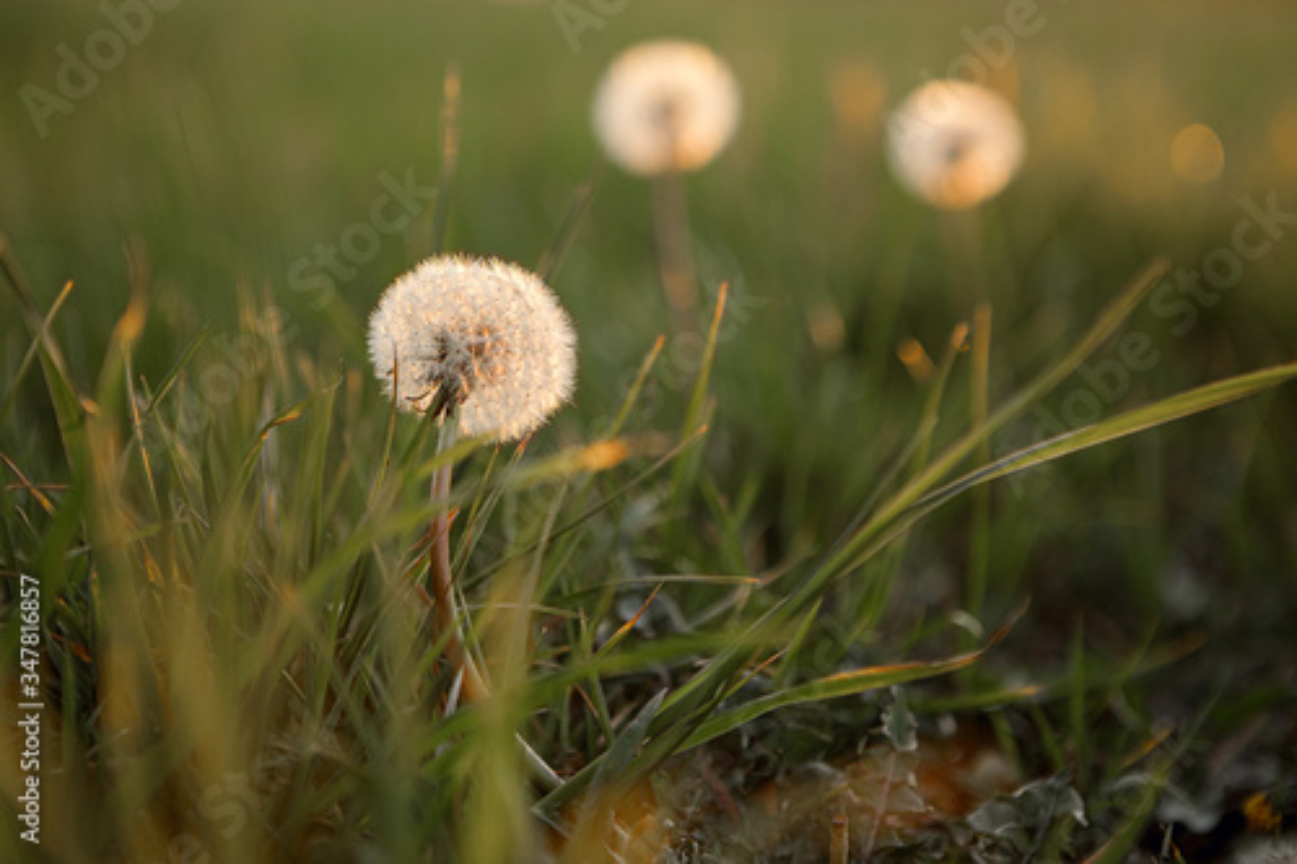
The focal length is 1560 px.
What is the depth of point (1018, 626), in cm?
45.1
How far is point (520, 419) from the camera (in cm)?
32.2
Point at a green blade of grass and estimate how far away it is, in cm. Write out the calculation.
Location: (841, 688)
Edge pixels: (686, 740), (1020, 613)
Apparent span = sqrt((1020 - 686)^2 + (740 - 613)^2) = 357 px
Real span: about 7.1 cm
Depth = focal length * real span / apparent span = 1560 * 7.1 / 357 = 31.0 cm
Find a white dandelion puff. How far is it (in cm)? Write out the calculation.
Location: (473, 346)
Edge pixels: (374, 310), (571, 380)
Apparent span = sqrt((571 - 374)^2 + (380 - 310)^2) = 209 px
Real span: about 4.2 cm
Depth = focal length * real span / apparent span = 1560 * 4.2 / 209 = 31.3 cm
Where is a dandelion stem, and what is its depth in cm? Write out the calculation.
Location: (450, 603)
Edge pixels: (447, 411), (548, 790)
Apparent span = sqrt((548 - 447)^2 + (790 - 411)^2) = 392 px
Real span: about 7.8 cm
Depth = focal length * real span / apparent span = 1560 * 7.8 / 392 = 31.0 cm
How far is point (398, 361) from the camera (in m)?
0.314
